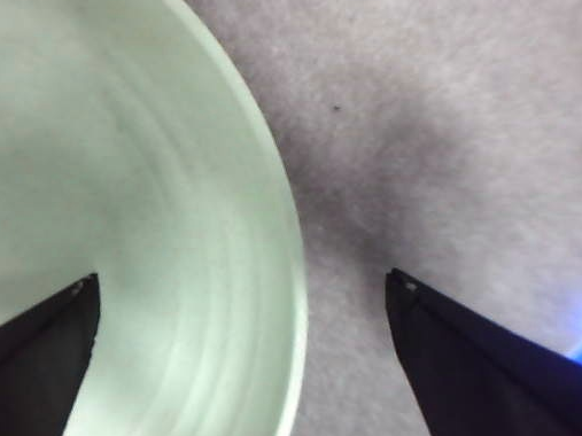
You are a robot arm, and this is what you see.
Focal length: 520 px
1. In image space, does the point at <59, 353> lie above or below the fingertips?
below
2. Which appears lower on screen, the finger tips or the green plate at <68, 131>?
the finger tips
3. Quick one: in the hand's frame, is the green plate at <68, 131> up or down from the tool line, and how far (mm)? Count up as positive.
37
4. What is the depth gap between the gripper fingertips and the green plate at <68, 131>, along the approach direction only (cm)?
1.8
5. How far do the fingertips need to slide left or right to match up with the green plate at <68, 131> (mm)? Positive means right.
-46
